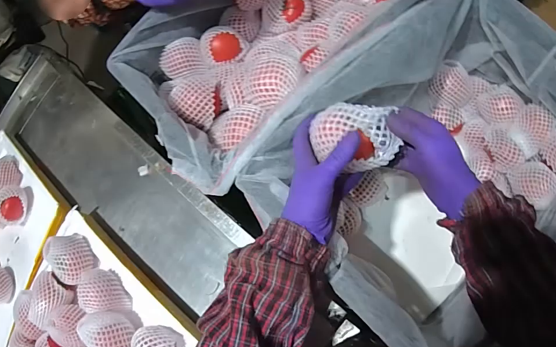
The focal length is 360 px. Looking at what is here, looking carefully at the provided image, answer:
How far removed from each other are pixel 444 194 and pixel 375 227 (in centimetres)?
32.1

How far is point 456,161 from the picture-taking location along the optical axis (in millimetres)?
316

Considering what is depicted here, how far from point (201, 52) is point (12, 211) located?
54.2 cm

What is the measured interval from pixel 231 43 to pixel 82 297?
0.489 m

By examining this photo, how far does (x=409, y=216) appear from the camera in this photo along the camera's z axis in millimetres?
621

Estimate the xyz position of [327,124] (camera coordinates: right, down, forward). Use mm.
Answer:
(52, -52, 372)

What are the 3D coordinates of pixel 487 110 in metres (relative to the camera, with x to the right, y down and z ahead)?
(0.368, -0.130, 0.557)

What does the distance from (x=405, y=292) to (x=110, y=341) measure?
495 mm

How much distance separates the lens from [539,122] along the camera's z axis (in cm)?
47.8

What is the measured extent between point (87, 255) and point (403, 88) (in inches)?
23.18

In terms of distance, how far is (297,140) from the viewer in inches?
15.67

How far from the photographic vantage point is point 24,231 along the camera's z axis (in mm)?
662

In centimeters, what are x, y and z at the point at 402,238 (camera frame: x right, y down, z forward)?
(22.4, 11.3, 60.6)

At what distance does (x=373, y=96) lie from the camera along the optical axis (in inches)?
19.08

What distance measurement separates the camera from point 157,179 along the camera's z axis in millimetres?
625

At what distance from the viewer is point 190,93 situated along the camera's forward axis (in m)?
0.542

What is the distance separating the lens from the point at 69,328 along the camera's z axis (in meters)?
0.478

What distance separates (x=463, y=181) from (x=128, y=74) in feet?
1.670
